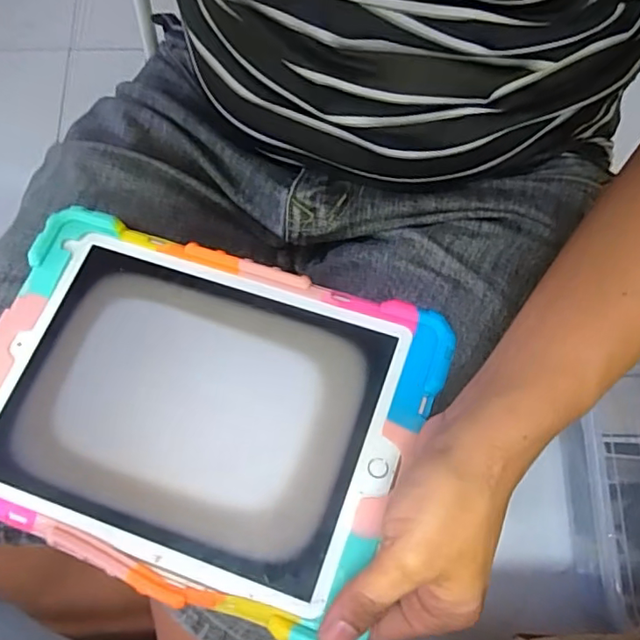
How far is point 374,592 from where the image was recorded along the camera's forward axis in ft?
0.74

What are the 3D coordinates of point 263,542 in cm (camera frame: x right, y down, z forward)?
(-2.9, 11.4, 26.6)

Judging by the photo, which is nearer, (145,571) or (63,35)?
(145,571)

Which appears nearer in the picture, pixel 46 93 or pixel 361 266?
pixel 361 266

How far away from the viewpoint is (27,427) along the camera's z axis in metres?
0.30

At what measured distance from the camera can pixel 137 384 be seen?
31.2 centimetres

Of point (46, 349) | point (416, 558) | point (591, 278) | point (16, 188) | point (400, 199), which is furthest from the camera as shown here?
point (16, 188)

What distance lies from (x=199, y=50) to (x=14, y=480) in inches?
10.65

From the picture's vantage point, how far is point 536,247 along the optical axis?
354 millimetres

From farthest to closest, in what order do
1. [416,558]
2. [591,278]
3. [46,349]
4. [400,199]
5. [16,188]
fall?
[16,188]
[400,199]
[46,349]
[591,278]
[416,558]

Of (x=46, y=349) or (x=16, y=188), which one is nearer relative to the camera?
(x=46, y=349)

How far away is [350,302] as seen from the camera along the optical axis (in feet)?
1.05

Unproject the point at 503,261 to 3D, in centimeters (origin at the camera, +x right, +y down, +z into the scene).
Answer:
(11.6, -3.5, 35.2)

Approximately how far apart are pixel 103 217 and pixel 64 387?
0.355 ft

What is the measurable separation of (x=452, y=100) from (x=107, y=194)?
0.733 feet

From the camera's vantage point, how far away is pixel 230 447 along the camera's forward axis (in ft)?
0.97

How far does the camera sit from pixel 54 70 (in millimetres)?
1113

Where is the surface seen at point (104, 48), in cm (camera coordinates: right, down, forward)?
(-42.7, -52.8, 114.7)

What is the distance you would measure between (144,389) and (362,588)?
0.17m

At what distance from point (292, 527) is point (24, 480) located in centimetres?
14.8

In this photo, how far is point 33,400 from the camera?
0.997 feet

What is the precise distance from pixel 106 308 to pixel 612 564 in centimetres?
69.7

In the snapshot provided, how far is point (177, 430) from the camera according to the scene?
0.30 m
